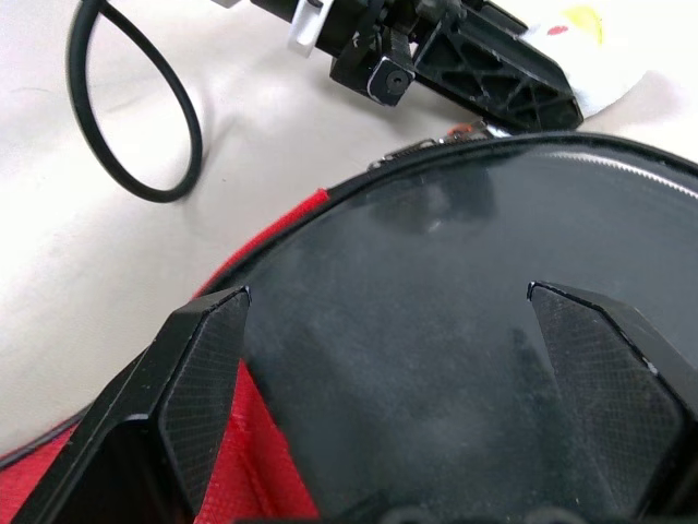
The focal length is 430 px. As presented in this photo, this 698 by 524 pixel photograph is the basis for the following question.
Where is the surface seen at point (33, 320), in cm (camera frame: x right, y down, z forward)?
(-10.9, 2.1, 14.8)

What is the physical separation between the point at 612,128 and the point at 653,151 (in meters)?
0.03

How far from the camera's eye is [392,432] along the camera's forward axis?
0.11 metres

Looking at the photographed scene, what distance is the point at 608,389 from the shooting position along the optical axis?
0.07 metres

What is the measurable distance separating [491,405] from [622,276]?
67 mm

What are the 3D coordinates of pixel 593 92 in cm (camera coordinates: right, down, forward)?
(9.9, -6.7, 16.9)

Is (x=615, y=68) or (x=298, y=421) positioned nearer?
(x=298, y=421)

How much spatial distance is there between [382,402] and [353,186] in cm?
7.6

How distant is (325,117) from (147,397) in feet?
0.55

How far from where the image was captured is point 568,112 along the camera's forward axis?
17.0 cm

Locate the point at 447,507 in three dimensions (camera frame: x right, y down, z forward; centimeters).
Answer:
(2.5, 6.0, 10.4)

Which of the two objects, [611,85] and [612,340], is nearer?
[612,340]

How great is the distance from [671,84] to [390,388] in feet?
0.66

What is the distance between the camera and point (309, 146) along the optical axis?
191mm

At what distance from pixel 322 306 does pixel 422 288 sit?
0.105 feet

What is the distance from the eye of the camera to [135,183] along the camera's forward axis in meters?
0.17

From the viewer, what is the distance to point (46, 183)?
0.19 metres

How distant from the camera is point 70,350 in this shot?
0.14 m

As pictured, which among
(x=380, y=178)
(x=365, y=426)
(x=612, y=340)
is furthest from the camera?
(x=380, y=178)

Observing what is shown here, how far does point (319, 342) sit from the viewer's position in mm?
127

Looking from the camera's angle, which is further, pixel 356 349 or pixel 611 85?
pixel 611 85

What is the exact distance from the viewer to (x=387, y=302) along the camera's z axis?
0.13m

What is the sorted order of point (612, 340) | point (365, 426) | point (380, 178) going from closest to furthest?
point (612, 340) < point (365, 426) < point (380, 178)
